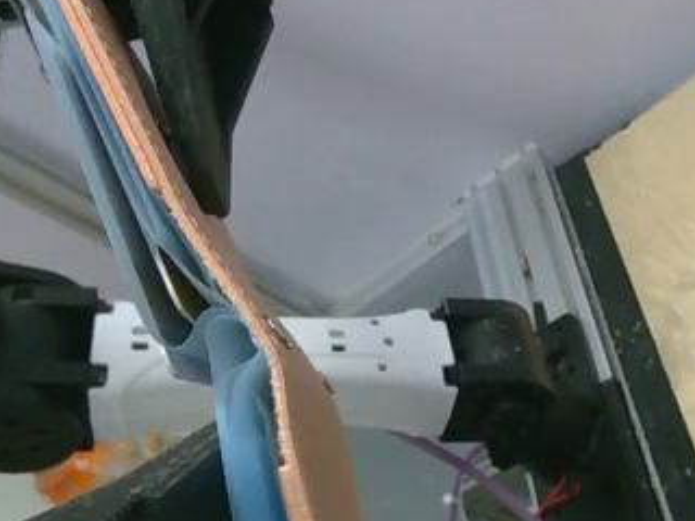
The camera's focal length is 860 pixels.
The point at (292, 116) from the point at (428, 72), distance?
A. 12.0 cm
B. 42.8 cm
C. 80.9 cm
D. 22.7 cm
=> A
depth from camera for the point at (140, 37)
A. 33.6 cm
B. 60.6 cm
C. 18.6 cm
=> C
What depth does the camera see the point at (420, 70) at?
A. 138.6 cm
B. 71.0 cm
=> B
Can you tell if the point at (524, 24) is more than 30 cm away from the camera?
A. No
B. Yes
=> B
